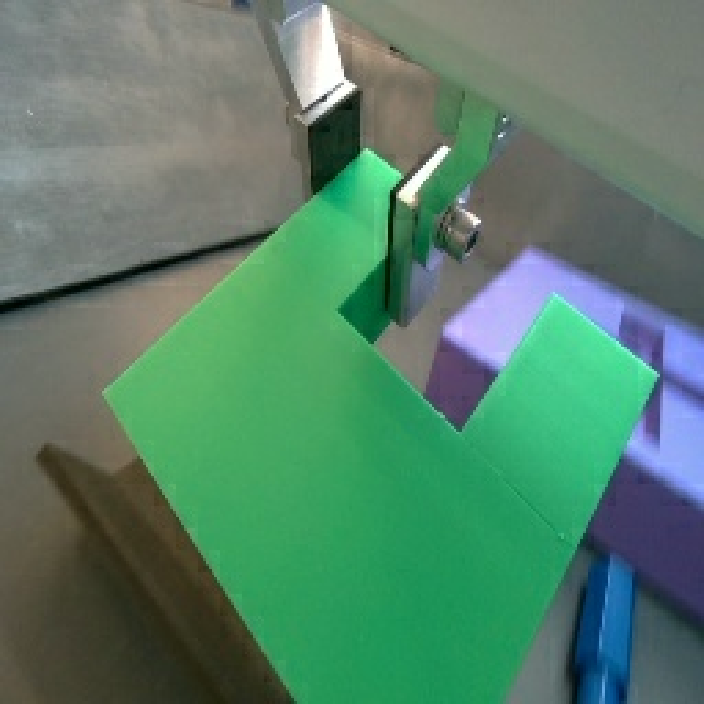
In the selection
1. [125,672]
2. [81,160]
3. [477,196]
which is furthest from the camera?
[477,196]

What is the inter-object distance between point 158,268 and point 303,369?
305 millimetres

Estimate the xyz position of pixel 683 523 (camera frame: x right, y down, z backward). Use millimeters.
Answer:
(180, 69, -225)

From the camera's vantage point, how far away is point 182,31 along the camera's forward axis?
17.28 inches

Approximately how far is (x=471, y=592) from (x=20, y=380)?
10.57 inches

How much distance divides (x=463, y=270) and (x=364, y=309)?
1.404 ft

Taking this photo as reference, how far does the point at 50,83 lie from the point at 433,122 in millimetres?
424

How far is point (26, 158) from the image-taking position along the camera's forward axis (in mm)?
310

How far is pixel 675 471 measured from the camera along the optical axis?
0.756ft

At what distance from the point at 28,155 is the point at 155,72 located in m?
0.140

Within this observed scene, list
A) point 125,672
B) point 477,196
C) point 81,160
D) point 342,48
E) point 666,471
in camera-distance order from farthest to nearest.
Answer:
point 342,48 → point 477,196 → point 81,160 → point 666,471 → point 125,672

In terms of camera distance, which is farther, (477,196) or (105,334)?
(477,196)

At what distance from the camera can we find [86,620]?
0.557 ft

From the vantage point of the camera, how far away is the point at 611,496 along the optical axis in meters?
0.243

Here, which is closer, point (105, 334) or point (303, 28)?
point (303, 28)

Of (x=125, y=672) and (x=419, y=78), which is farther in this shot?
(x=419, y=78)

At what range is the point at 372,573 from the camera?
0.090 meters

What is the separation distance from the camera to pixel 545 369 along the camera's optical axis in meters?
0.110

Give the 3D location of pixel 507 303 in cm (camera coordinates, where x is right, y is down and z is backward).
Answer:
(12.9, -2.8, -33.9)

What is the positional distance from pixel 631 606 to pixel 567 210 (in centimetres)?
38.5

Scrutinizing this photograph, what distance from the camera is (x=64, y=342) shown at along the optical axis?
0.279 meters

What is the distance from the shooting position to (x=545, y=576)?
8.9 cm

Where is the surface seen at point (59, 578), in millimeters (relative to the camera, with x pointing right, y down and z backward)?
(-120, 72, -178)
